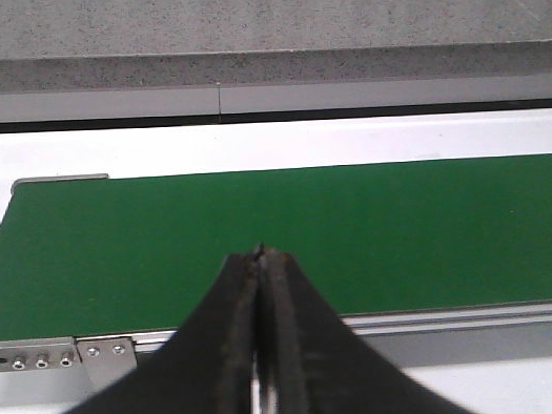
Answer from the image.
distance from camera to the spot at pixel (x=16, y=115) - 58 centimeters
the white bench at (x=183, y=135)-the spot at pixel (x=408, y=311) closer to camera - the spot at pixel (x=408, y=311)
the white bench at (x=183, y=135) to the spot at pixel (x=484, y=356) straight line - 38 centimeters
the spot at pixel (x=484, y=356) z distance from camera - 40 centimeters
